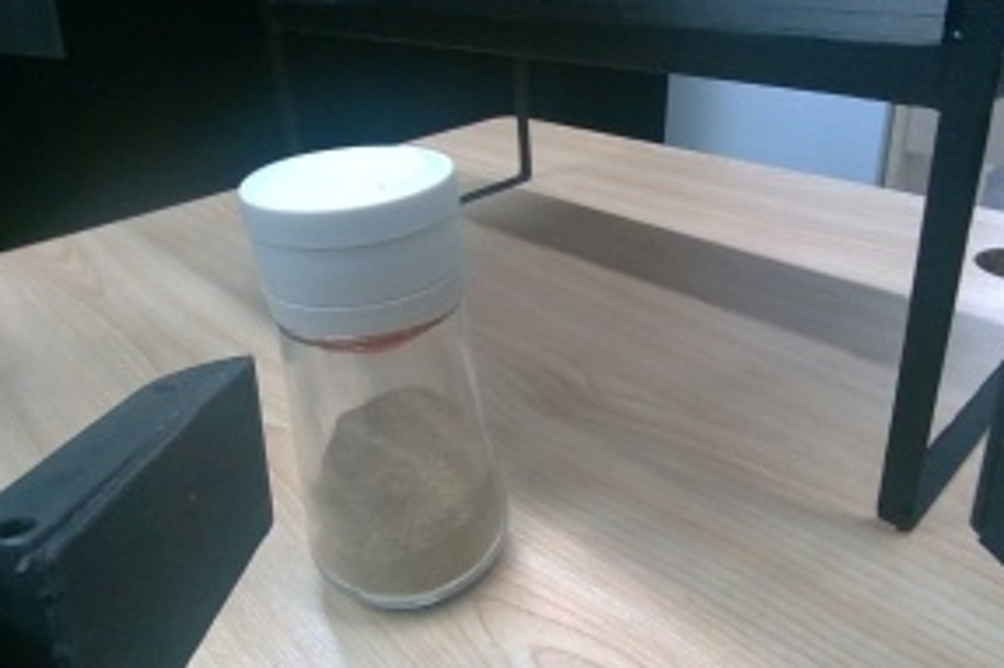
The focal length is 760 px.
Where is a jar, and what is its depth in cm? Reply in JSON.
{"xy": [379, 379], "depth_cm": 20.5}
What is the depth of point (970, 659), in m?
0.22
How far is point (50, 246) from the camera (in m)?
0.58
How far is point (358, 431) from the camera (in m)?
0.21
